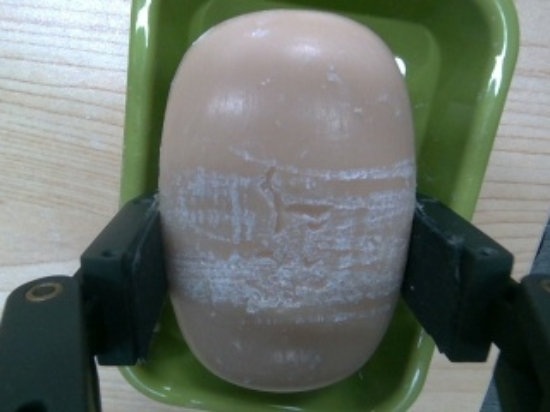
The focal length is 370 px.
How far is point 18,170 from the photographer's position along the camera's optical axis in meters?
0.129

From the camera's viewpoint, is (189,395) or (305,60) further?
(189,395)

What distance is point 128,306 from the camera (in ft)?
0.215

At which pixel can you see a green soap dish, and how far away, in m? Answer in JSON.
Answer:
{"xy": [471, 110], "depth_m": 0.100}

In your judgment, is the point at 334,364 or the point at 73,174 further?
the point at 73,174

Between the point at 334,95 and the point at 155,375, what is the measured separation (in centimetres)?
9.7

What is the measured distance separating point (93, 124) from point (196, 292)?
0.262 feet

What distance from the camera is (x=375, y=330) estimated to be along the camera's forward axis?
0.085 meters

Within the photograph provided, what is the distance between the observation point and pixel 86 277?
6.4 centimetres

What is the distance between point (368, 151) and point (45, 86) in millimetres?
113

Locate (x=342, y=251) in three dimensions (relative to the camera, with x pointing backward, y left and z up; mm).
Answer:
(-76, -14, -9)

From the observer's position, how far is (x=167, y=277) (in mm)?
85

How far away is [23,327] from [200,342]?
3.8 cm

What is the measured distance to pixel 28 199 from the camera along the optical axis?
132 millimetres

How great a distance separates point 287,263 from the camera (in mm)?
76

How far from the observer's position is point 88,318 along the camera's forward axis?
0.205ft

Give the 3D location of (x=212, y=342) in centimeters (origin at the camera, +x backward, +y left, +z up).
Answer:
(-8.3, 1.4, -3.0)

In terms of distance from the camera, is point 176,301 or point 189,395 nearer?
point 176,301
